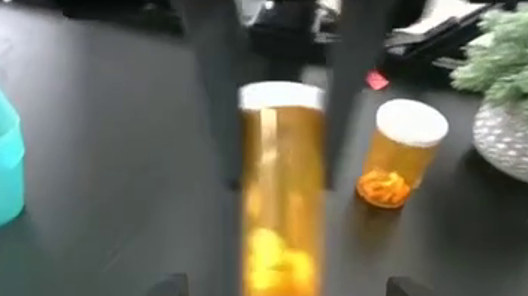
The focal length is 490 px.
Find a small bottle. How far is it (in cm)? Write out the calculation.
Position in the image: (410, 123)
Edge pixels: (371, 203), (421, 103)
Span in pixels = sqrt((421 - 371)^2 + (203 - 103)^2) = 112 px
Physical span: about 7.6 cm
Depth = focal length * physical span / span in pixels = 490 * 7.6 / 112 = 33.2 cm
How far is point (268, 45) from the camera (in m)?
0.497
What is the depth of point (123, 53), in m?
0.457
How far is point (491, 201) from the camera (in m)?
0.369
